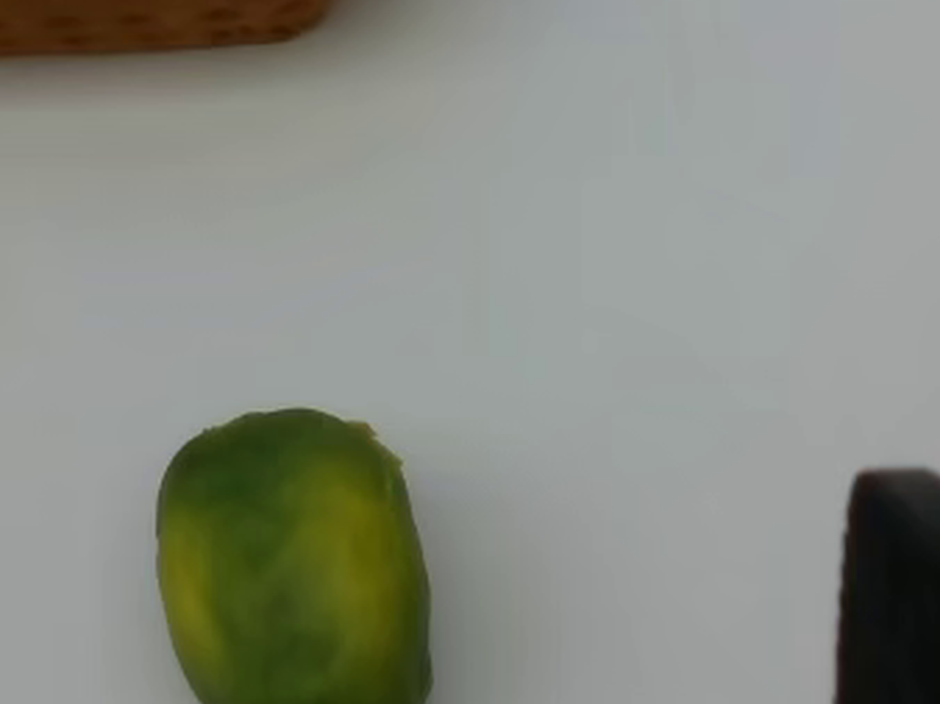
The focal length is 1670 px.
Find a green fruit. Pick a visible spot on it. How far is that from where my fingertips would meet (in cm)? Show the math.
Where the fingertips would meet: pixel (318, 575), depth ≈ 12.0 cm
Green fruit: pixel (298, 588), depth ≈ 35.6 cm
Ahead = object depth - fingertip depth = 35.6 - 12.0 = 23.6 cm
Right of the fingertips ≈ 0.5 cm
Down from the fingertips ≈ 6.3 cm
Distance = sqrt(ahead^2 + right^2 + down^2) = sqrt(23.6^2 + 0.5^2 + 6.3^2) = 24.4 cm
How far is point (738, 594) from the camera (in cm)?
40.5
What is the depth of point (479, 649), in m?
0.402
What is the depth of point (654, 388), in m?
0.448
